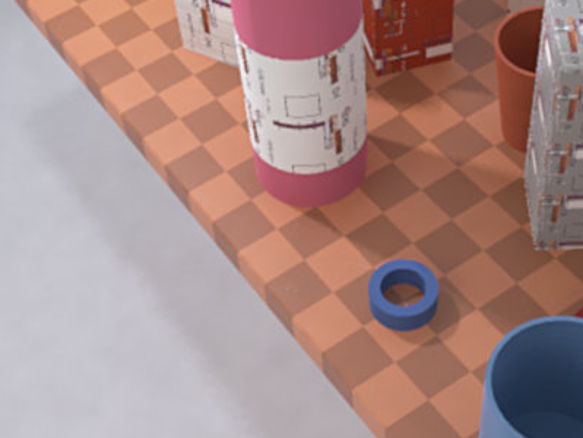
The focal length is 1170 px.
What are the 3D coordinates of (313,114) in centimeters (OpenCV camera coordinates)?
(1.5, -7.2, 81.0)

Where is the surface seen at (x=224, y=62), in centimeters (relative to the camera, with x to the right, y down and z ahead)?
(-5.7, -13.4, 99.2)

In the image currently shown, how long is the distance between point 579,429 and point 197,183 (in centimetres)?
34.1

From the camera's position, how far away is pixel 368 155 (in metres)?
0.918

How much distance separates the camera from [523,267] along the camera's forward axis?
842 mm

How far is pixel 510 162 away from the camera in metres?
0.903

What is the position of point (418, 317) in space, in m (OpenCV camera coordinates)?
(0.087, 0.067, 0.806)

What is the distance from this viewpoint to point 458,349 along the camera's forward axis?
805 mm

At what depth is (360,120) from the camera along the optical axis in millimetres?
849

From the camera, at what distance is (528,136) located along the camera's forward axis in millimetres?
888

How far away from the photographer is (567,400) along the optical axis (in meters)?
0.751

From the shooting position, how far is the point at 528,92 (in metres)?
0.844

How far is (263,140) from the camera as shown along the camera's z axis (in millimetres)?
850
